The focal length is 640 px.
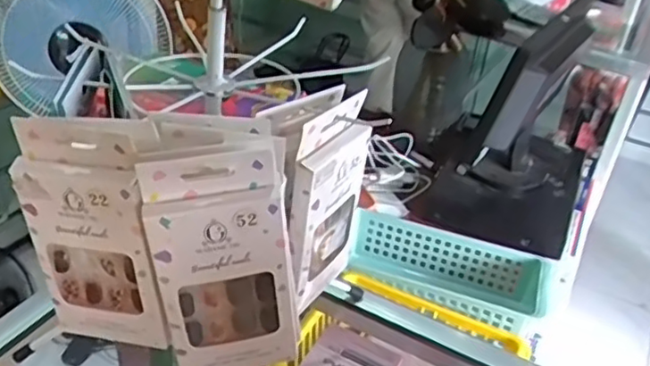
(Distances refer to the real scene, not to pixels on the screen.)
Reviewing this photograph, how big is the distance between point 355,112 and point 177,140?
11.0 cm

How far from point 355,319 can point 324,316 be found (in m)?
0.040

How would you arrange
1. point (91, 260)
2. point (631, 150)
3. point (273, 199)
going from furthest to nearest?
point (631, 150) → point (91, 260) → point (273, 199)

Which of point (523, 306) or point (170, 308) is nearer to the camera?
point (170, 308)

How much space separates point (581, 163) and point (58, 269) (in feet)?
3.479

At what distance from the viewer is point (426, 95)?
1.244 metres

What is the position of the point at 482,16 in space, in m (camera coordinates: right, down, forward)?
(0.278, -0.293, 1.127)

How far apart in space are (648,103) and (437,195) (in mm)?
1341

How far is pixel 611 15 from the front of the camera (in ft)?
3.827

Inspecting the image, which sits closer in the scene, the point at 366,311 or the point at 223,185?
the point at 223,185

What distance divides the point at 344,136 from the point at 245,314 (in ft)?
0.382

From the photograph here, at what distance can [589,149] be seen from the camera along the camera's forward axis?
121.0 cm

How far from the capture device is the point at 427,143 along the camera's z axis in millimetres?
1295

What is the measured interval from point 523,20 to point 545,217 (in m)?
0.363

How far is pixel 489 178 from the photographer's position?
105.9cm

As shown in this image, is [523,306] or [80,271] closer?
[80,271]

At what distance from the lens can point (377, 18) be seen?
242.0 centimetres

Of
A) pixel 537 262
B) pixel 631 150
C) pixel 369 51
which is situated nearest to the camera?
pixel 537 262

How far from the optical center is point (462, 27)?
1.165 metres

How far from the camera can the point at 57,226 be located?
1.120 ft

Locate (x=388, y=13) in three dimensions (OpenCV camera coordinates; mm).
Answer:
(232, -616, 2326)

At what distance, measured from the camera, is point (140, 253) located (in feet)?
1.118

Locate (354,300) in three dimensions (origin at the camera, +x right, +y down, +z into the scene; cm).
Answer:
(2.5, 10.3, 55.8)
